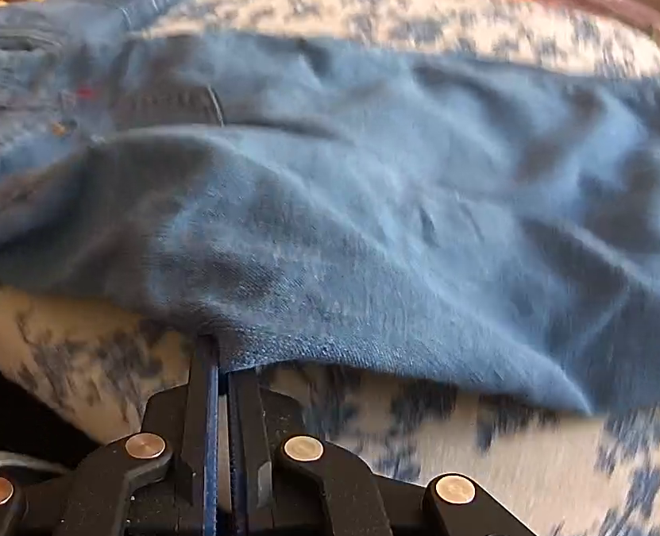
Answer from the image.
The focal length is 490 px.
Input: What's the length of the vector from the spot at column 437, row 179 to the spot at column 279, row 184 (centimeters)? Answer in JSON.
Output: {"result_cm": 9.2}
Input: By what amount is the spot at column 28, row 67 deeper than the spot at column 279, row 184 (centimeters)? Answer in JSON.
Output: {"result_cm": 14.7}
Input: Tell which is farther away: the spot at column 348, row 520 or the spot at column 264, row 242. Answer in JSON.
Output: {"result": "spot at column 264, row 242"}
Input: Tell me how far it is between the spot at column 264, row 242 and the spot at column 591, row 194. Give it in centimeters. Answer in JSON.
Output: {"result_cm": 17.8}
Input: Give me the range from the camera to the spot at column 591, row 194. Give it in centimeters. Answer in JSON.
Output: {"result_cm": 22.8}
